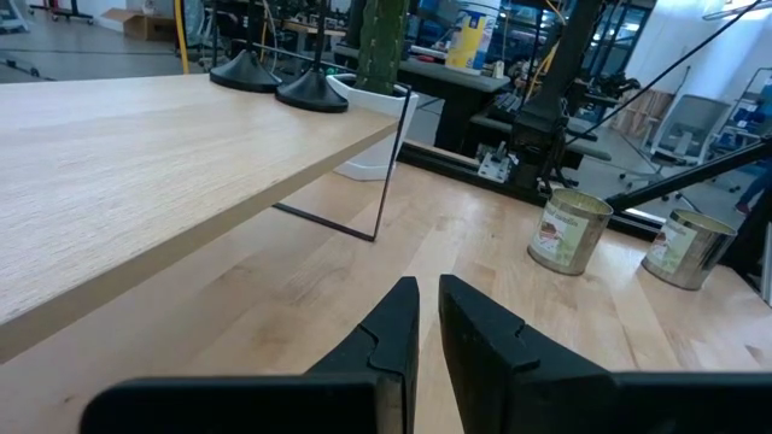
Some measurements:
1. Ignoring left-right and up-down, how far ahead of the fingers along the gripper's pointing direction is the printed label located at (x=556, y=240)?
34.9 cm
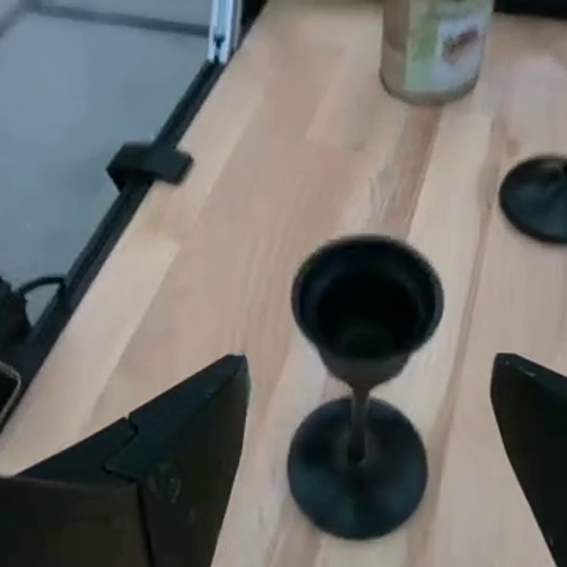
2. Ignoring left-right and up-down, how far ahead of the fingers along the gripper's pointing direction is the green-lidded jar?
27.6 cm
